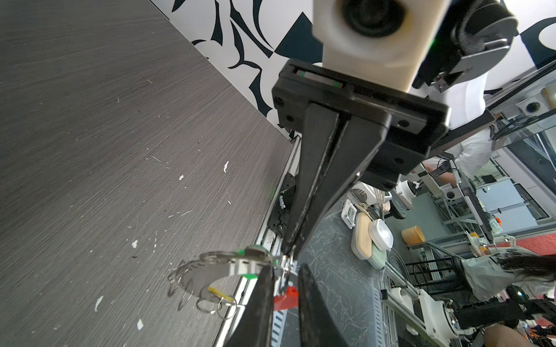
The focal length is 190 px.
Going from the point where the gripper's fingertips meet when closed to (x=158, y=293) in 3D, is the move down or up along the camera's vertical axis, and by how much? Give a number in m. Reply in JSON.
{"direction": "down", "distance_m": 0.135}

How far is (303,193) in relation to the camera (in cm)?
10.5

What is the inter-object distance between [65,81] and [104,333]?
393mm

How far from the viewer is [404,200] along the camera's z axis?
3.985ft

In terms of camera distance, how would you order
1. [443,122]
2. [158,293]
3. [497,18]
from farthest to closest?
[158,293] > [497,18] > [443,122]

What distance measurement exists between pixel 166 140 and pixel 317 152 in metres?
0.421

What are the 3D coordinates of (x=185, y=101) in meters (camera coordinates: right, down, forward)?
(-0.259, -0.157, 0.505)

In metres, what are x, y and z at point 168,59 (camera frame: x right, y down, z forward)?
(-0.320, -0.273, 0.531)

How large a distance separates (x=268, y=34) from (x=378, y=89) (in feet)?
2.040

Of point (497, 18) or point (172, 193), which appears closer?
point (497, 18)

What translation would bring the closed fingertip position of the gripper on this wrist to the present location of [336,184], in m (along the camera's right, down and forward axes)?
(0.028, -0.042, 0.009)

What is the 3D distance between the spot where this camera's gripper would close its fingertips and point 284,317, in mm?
407

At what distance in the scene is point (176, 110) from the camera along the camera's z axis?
18.64 inches

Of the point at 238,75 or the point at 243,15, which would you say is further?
the point at 238,75

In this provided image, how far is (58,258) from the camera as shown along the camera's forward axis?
0.254m

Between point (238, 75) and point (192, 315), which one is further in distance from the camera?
point (238, 75)

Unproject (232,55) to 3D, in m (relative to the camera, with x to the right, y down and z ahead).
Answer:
(-0.186, -0.363, 0.683)

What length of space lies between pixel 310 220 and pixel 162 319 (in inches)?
13.08

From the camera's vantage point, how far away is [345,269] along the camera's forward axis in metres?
0.607

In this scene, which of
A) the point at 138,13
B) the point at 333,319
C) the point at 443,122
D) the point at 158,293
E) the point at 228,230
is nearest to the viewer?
the point at 443,122

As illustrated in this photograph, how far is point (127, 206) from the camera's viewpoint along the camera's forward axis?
0.325 m

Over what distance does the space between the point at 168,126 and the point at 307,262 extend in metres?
0.468

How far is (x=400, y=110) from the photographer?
0.359 ft

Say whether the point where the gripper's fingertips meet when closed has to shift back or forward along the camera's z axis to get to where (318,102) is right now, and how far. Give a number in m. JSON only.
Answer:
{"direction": "forward", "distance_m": 0.018}

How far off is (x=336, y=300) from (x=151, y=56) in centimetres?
77.5

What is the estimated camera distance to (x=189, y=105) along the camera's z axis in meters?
0.509

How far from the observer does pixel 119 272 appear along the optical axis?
0.284m
